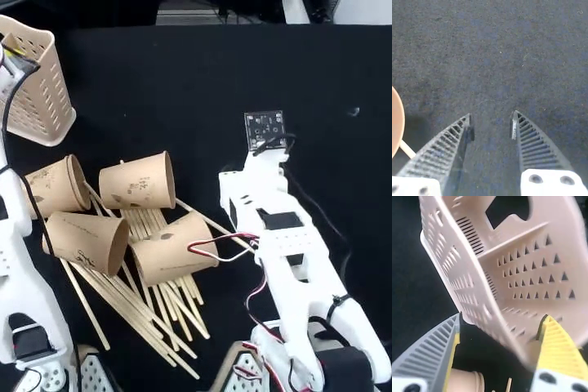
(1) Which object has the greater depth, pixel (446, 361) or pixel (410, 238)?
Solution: Pixel (410, 238).
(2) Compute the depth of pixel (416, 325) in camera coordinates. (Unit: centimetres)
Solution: 23.2 cm.
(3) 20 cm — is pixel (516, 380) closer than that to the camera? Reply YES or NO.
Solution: NO.
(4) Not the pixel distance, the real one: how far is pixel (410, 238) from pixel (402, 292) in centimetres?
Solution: 7.0 cm.
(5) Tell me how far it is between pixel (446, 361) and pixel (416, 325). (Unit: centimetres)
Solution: 15.8 cm.
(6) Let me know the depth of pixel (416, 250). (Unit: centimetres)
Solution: 23.5 cm.
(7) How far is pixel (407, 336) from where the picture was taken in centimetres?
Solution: 22.8 cm.
